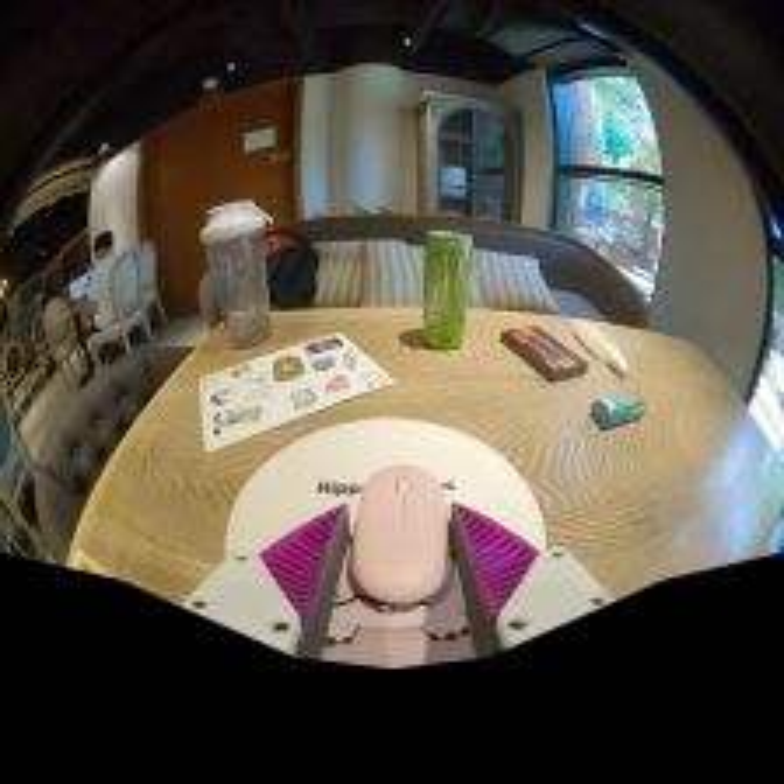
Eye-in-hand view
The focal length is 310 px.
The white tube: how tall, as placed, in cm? approx. 2 centimetres
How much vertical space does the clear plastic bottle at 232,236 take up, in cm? approx. 20 centimetres
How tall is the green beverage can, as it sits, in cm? approx. 14 centimetres
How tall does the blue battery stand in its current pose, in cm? approx. 2 centimetres
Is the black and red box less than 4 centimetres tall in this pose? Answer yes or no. yes
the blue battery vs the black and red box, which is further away the black and red box
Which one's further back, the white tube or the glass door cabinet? the glass door cabinet
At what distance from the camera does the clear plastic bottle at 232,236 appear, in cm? approx. 32 centimetres
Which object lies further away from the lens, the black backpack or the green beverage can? the black backpack
